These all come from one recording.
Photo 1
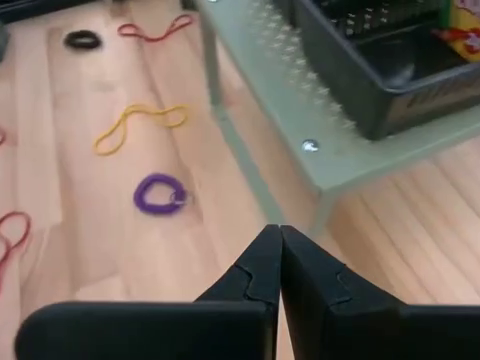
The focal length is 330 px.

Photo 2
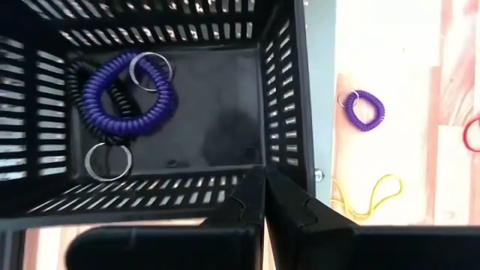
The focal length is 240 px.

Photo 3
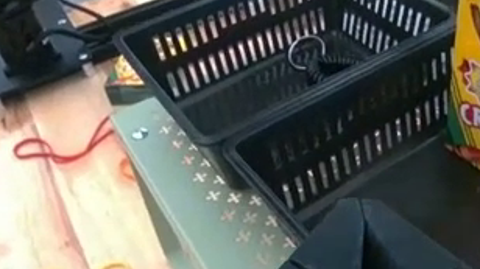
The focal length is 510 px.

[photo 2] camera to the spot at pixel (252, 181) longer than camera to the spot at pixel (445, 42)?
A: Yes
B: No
B

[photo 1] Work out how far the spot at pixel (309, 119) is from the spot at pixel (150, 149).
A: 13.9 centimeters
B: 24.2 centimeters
B

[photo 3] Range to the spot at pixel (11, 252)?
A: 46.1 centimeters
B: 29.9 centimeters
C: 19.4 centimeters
A

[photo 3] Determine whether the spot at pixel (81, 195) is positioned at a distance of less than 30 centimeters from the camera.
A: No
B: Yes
A

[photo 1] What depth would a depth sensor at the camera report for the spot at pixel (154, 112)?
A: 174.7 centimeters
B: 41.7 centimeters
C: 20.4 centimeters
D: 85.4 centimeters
B

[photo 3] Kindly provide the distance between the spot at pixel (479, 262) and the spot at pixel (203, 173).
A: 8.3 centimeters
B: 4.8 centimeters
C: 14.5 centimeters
C

